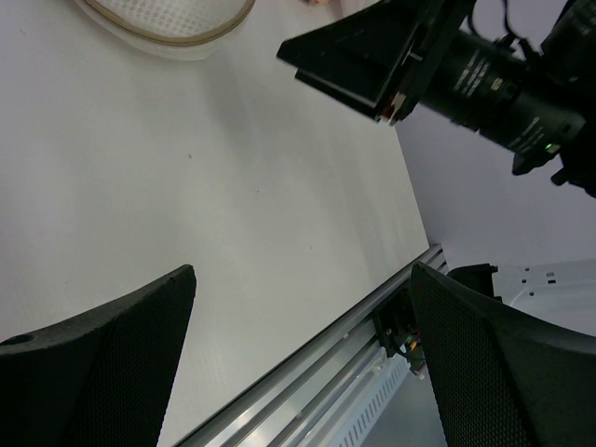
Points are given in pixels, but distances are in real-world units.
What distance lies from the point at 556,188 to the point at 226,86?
0.649m

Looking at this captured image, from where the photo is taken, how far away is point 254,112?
0.401 m

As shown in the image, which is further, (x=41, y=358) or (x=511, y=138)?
(x=511, y=138)

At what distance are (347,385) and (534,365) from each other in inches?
15.55

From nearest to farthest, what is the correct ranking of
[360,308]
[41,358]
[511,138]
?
[41,358], [511,138], [360,308]

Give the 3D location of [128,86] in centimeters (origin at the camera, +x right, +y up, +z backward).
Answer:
(-13.7, 10.9, -28.3)

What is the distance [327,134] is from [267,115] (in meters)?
0.129

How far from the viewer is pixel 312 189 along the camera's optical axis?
461 millimetres

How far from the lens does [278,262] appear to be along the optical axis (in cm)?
38.0

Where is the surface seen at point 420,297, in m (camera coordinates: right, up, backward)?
(0.044, -0.027, -0.135)

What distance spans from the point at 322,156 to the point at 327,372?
27.3 centimetres

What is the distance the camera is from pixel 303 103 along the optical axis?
48.9cm

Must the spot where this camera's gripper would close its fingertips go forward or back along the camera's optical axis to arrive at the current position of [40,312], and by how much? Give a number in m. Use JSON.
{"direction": "forward", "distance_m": 0.057}

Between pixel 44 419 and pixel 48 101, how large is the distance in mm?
236

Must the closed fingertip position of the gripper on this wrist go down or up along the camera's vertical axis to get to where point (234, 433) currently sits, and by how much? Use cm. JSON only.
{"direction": "down", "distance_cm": 14.9}

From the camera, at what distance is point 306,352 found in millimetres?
386

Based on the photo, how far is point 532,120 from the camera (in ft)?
0.735

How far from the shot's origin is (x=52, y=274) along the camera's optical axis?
215mm

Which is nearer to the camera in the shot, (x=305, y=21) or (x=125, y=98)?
(x=125, y=98)

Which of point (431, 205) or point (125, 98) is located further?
point (431, 205)

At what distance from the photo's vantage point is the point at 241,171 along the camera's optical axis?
1.194 feet

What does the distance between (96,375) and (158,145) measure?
246 mm

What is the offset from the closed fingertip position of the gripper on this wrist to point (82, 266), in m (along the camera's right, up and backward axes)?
(-0.138, -0.008, -0.080)

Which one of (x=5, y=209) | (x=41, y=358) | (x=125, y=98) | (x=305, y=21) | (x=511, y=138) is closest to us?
(x=41, y=358)

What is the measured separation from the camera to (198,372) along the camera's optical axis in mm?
280

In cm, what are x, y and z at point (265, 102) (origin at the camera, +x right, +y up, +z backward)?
(-4.3, 14.2, -42.1)

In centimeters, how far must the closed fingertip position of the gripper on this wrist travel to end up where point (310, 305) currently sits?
26.8
